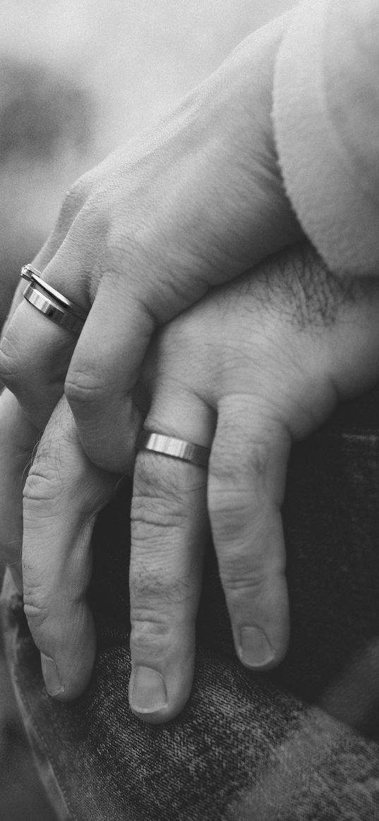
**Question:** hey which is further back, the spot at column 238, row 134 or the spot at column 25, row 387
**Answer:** spot at column 25, row 387

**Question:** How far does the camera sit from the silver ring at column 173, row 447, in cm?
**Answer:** 26.8

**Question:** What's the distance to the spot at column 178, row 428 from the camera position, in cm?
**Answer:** 26.8

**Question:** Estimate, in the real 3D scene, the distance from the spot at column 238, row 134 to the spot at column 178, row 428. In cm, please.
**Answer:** 8.5

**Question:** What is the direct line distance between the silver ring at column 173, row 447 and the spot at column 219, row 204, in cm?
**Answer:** 7.0

